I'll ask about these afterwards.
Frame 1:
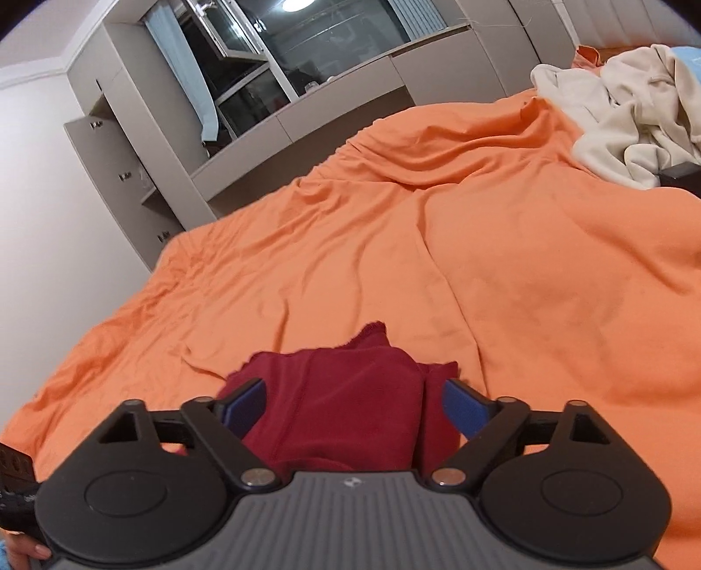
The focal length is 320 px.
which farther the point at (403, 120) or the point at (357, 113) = The point at (357, 113)
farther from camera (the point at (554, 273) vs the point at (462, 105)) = The point at (462, 105)
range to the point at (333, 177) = 77.1 cm
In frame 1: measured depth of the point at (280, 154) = 170.8 cm
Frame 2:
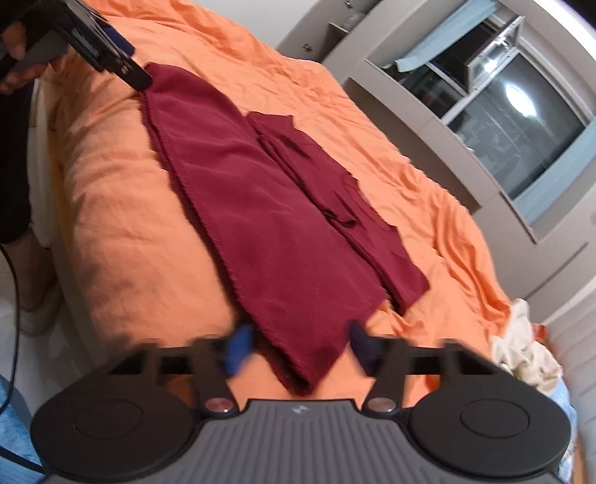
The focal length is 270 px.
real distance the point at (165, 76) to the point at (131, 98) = 4.1 cm
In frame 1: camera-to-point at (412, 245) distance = 40.6 cm
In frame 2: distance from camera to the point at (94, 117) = 18.6 cm
